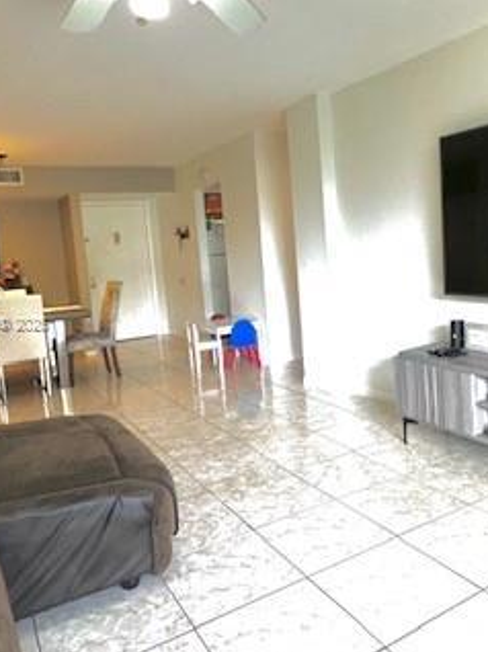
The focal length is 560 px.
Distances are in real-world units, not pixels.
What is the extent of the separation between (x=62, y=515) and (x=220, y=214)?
544 cm

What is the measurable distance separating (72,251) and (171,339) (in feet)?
5.64

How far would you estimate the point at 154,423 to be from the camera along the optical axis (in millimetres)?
4195

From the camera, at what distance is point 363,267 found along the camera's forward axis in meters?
4.18

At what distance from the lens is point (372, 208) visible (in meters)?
3.99

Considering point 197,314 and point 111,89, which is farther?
point 197,314

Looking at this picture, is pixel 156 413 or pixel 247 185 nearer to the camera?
pixel 156 413

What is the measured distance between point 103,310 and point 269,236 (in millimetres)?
1837

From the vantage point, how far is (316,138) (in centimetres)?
427

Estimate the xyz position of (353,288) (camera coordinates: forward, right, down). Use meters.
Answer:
(4.32, 0.87, -0.30)

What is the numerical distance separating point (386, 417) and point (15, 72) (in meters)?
3.16

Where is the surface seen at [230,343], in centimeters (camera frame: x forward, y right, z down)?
(629, -11, 19)

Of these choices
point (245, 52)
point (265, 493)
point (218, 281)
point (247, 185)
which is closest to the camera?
point (265, 493)

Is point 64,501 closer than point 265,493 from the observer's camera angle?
Yes

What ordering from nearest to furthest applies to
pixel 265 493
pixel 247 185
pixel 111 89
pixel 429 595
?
pixel 429 595 < pixel 265 493 < pixel 111 89 < pixel 247 185

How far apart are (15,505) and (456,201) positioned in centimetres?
266

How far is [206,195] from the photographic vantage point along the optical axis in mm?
6962

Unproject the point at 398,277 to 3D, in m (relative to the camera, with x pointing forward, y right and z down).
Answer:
(3.83, 1.09, -0.34)

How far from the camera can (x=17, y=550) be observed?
1.84 meters

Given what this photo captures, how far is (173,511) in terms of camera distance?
2.10 m

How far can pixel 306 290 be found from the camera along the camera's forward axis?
4729 millimetres

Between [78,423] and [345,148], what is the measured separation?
2.77 m

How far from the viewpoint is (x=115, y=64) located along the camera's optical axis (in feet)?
11.4
